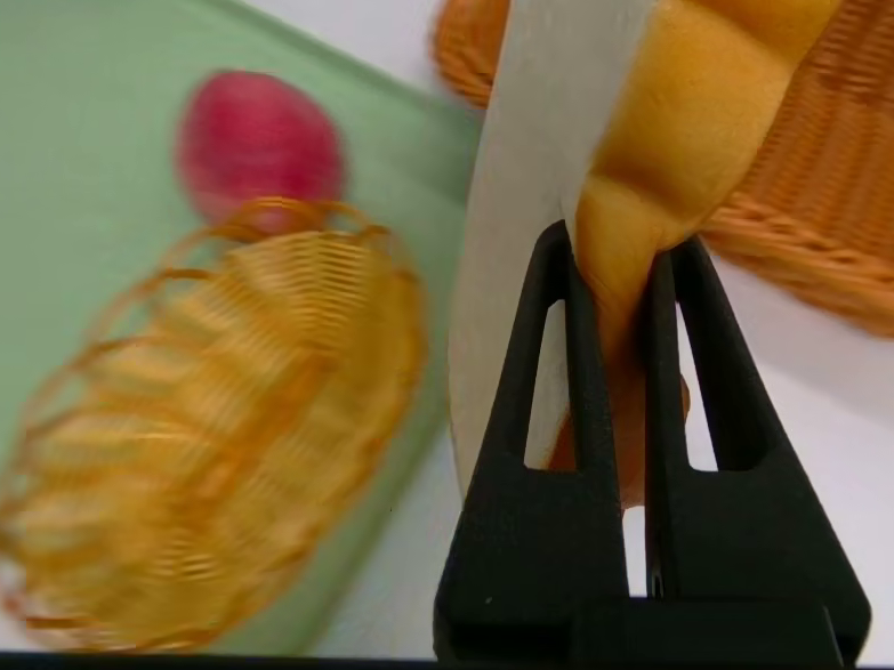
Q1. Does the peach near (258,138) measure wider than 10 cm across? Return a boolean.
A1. False

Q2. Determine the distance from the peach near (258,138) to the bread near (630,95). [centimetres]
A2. 24.4

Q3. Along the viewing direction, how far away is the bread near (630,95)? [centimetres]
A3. 9.2

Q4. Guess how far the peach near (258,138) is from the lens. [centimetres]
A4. 29.8

